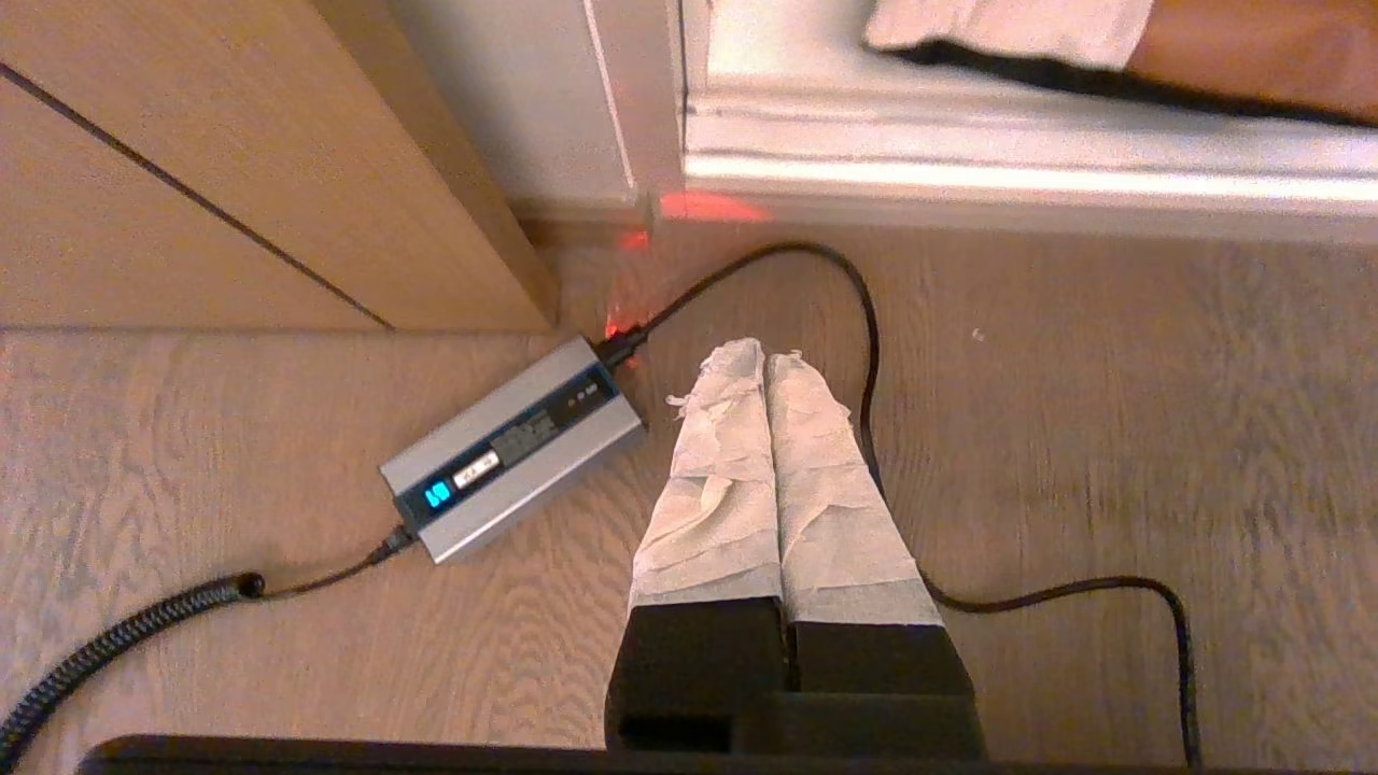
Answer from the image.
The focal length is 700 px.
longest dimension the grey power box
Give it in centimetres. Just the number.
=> 21.1
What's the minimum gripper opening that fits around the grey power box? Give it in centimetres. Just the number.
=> 10.3
